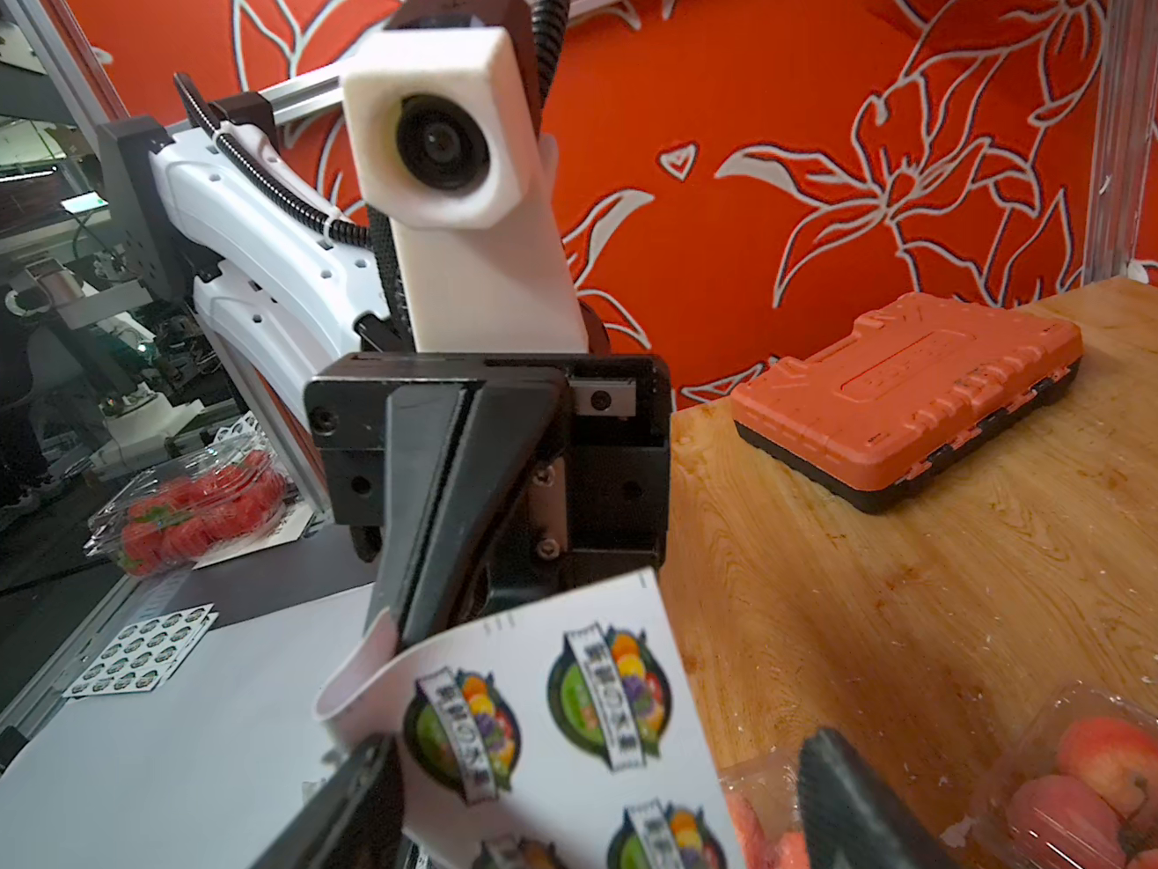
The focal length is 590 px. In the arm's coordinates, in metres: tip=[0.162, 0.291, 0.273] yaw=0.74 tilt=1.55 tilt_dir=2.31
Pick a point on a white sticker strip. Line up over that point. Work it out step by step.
White sticker strip: pixel (437, 684)
Spot straight below the gripper: (608, 764)
Gap right in the picture ≈ -0.021 m
Gap up in the picture ≈ 0.000 m
Picture right, in the arm's axes = (cos(yaw), sin(yaw)) = (cos(0.74), sin(0.74)) = (0.738, 0.674)
Picture up, in the arm's axes = (-sin(yaw), cos(yaw)) = (-0.674, 0.738)
Move = gap right × picture right + gap up × picture up = -0.021 × (0.738, 0.674) + 0.000 × (-0.674, 0.738) = (-0.015, -0.014) m
New position = tip + move = (0.162, 0.291) + (-0.015, -0.014) = (0.147, 0.277) m
Length of the move = √((-0.015)² + (-0.014)²) = 0.021 m
Lined up before the move (within 0.02 m)? 0.021 ≥ 0.02, so no
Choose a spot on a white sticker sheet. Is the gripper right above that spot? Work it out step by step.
White sticker sheet: pixel (566, 805)
Spot straight below the gripper: (608, 764)
Gap right in the picture ≈ -0.005 m
Gap up in the picture ≈ -0.009 m
Picture right, in the arm's axes = (cos(yaw), sin(yaw)) = (cos(0.74), sin(0.74)) = (0.738, 0.674)
Picture up, in the arm's axes = (-sin(yaw), cos(yaw)) = (-0.674, 0.738)
Move = gap right × picture right + gap up × picture up = -0.005 × (0.738, 0.674) + (-0.009) × (-0.674, 0.738) = (0.002, -0.010) m
New position = tip + move = (0.162, 0.291) + (0.002, -0.010) = (0.164, 0.281) m
Length of the move = √(0.002² + (-0.010)²) = 0.010 m
Lined up (within 0.02 m)? 0.010 < 0.02, so yes
